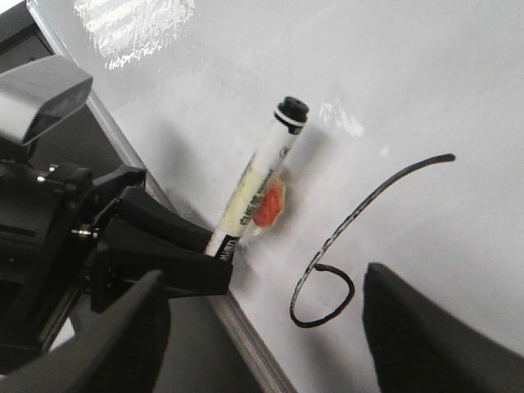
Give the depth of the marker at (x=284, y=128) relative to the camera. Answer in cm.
It's roughly 19.8 centimetres from the lens.
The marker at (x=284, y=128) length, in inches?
I'd say 3.9 inches.
